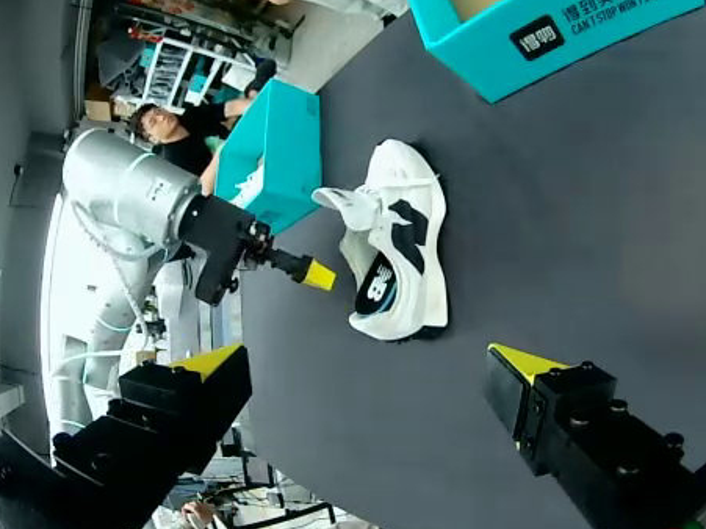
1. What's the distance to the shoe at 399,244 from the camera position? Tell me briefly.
The depth of the shoe at 399,244 is 40.5 centimetres.
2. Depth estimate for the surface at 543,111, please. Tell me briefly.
The estimated depth of the surface at 543,111 from the camera is 31.8 centimetres.
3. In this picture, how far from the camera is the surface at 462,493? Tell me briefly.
The estimated depth of the surface at 462,493 from the camera is 36.1 centimetres.
